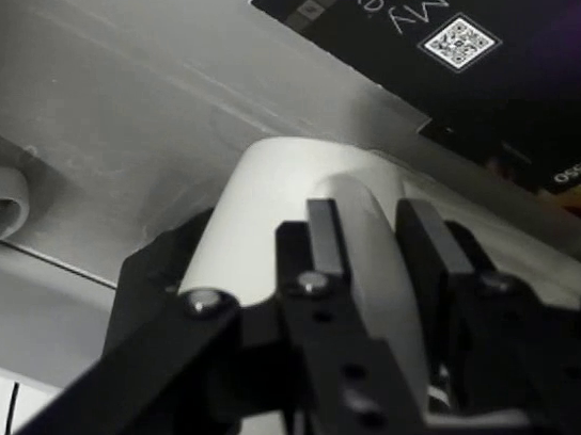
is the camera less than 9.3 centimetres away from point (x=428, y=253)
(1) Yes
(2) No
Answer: 2
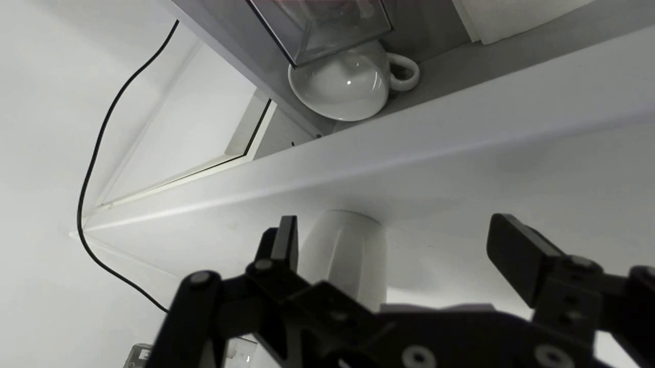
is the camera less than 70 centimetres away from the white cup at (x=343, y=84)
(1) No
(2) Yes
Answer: 2
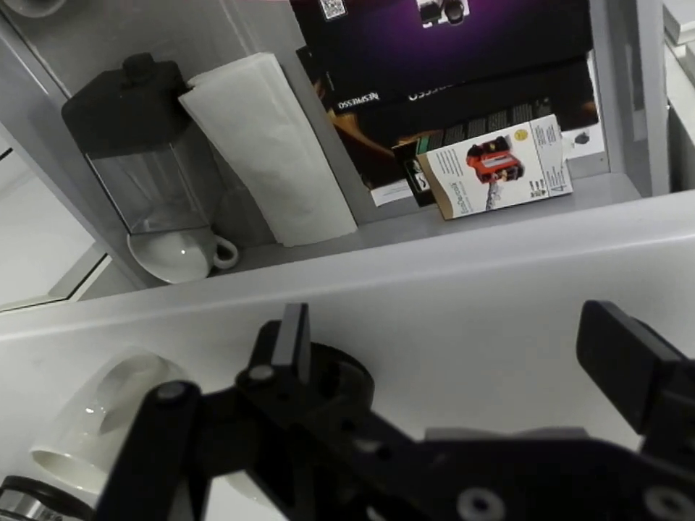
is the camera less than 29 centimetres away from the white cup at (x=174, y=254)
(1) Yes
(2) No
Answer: 2
